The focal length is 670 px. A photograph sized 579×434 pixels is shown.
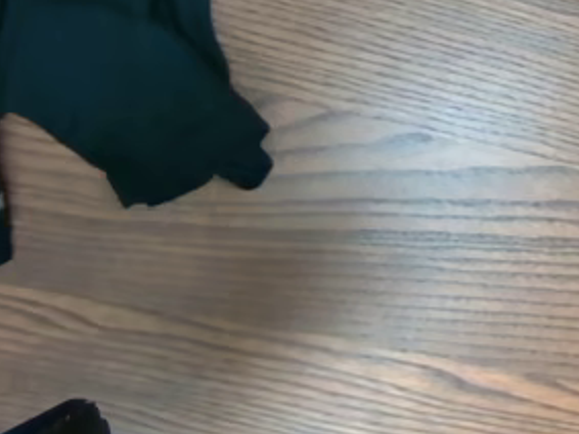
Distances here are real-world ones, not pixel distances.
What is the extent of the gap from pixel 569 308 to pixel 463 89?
138 millimetres

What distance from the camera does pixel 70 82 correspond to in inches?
13.37

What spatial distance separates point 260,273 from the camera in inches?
14.29

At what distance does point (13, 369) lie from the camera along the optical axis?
0.37 meters

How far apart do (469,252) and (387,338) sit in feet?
0.21

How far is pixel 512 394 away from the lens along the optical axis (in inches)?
14.26

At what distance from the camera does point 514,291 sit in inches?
14.07

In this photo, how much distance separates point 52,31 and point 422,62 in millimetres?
180

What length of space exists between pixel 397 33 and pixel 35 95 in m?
0.18

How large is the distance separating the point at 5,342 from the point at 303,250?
0.16 m

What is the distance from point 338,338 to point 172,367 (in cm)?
8.7

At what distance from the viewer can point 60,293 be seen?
36.8 centimetres

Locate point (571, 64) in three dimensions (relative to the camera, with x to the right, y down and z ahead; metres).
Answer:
(0.156, -0.085, 0.345)

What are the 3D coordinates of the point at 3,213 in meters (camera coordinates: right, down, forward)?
(-0.134, -0.002, 0.355)

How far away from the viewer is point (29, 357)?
37.1 centimetres

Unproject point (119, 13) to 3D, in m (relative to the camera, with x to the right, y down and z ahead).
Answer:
(-0.077, -0.096, 0.332)

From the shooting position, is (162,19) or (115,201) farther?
(115,201)

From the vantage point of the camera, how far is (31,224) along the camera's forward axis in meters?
0.37

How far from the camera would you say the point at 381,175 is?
0.36m

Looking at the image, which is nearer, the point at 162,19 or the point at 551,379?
the point at 162,19
